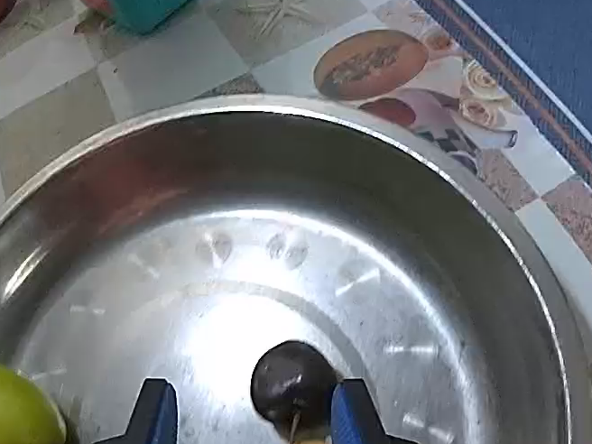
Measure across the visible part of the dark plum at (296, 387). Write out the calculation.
True size: about 2.7 cm
Edge pixels: (267, 420), (325, 357)
Size in the image = sqrt((325 - 267)^2 + (420 - 357)^2) = 86 px
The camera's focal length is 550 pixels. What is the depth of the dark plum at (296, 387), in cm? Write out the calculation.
Depth = focal length * true size / size in the image = 550 * 2.7 / 86 = 17.3 cm
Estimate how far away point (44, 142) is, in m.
0.265
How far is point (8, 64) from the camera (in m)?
0.307
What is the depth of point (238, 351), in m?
0.195
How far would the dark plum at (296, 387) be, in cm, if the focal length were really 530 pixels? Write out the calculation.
Depth = focal length * true size / size in the image = 530 * 2.7 / 86 = 16.6 cm
